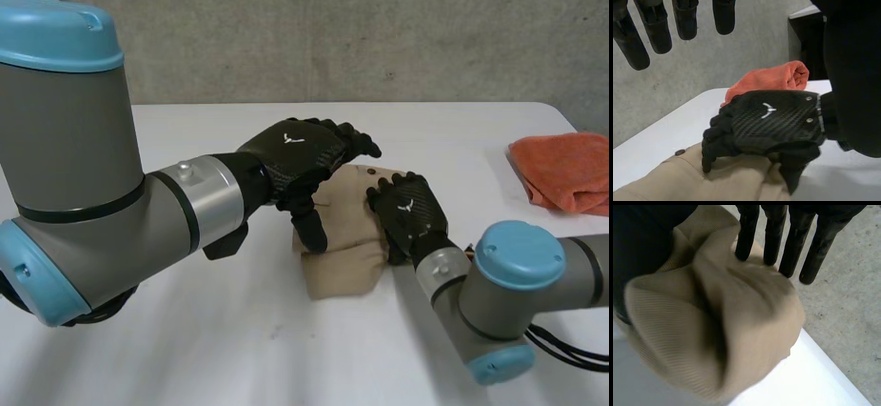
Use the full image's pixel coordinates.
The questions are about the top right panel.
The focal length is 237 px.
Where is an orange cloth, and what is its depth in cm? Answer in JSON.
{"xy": [769, 78], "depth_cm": 63.1}
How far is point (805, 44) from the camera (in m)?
1.792
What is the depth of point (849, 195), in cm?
30.8
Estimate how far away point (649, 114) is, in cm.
78.8
